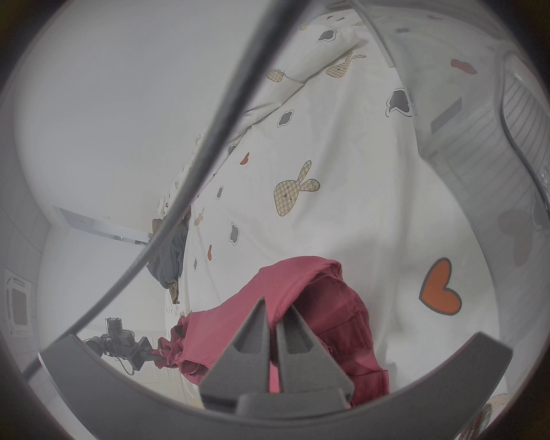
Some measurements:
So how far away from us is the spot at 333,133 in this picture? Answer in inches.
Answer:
Roughly 6.9 inches from the viewpoint.
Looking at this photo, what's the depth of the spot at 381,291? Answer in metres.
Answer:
0.102 metres, roughly.
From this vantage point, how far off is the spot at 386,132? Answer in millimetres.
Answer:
It's 118 millimetres away.
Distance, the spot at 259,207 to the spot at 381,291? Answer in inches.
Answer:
Around 8.3 inches, point to point.
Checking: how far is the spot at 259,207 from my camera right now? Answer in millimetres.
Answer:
Roughly 258 millimetres.
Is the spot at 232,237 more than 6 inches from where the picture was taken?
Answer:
yes
